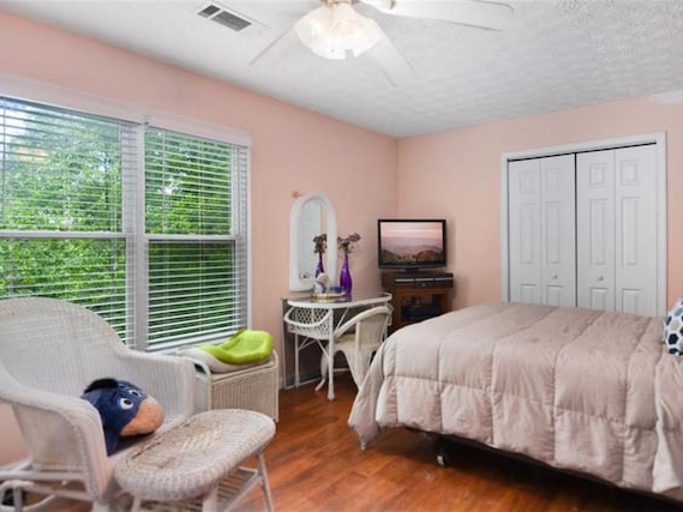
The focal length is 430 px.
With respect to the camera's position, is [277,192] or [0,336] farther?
[277,192]

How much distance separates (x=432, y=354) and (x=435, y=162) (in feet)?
9.55

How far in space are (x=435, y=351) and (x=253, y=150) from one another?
213 centimetres

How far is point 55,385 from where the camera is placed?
1.92 m

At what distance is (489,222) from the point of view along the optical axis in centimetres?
438

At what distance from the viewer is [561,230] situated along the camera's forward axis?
400cm

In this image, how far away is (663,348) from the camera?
6.74ft

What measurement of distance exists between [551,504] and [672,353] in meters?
0.88

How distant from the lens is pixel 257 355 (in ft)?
8.88

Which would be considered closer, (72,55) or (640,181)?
(72,55)

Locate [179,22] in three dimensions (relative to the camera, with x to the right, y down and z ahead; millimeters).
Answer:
(-883, -1275, 2354)

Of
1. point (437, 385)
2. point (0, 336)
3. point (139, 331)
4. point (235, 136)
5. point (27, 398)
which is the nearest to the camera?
point (27, 398)

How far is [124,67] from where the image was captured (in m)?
2.68

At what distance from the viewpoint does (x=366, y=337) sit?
3.35 meters

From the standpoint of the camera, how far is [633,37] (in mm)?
2535

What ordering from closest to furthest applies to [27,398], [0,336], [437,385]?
[27,398] → [0,336] → [437,385]

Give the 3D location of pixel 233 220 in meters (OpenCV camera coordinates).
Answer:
(-0.84, -0.28, 3.35)

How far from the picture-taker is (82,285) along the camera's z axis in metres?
2.52

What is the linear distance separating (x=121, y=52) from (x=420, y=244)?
3.09 meters

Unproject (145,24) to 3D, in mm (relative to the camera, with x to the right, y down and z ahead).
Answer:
(-1074, -1271, 2370)

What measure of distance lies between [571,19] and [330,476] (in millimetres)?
2745

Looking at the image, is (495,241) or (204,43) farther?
(495,241)

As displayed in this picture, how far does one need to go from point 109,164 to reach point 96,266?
2.06ft
